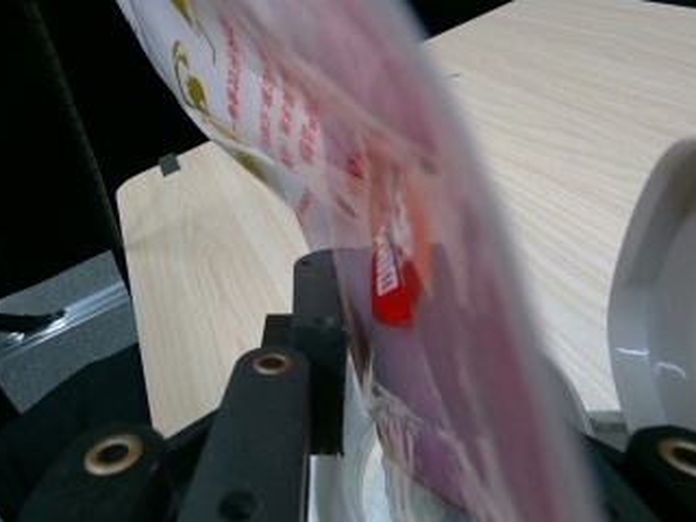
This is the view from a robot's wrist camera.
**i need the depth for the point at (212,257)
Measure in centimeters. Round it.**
The z-distance from the camera to the point at (212,257) is 38cm.

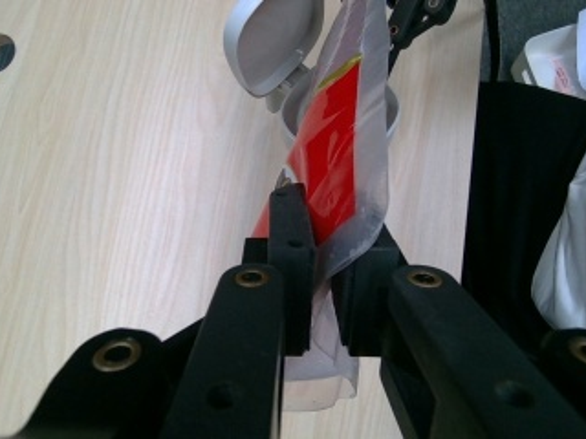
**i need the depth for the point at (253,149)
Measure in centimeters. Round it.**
The z-distance from the camera to the point at (253,149) is 39cm.

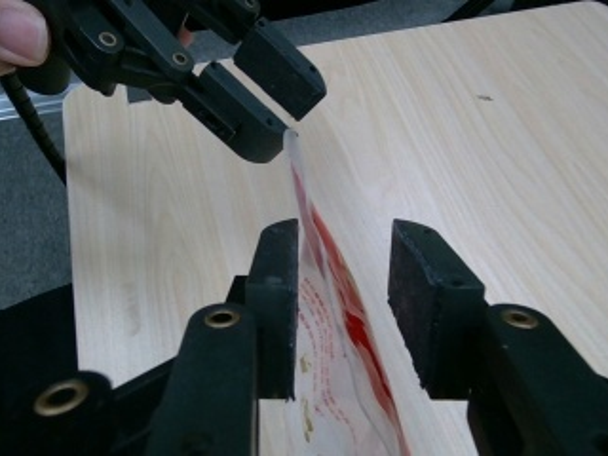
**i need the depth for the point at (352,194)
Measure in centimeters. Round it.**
The z-distance from the camera to the point at (352,194) is 33cm.

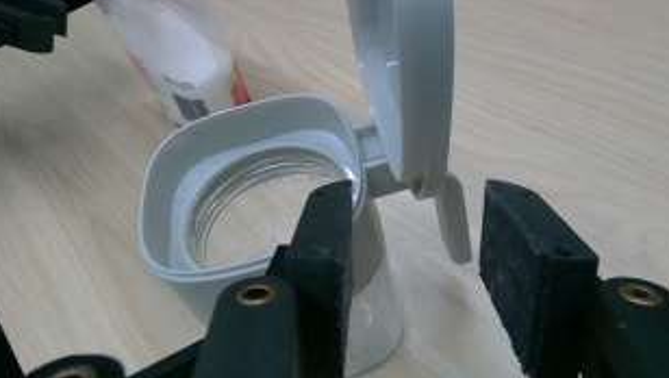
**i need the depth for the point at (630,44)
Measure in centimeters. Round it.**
The z-distance from the camera to the point at (630,44) is 31cm.

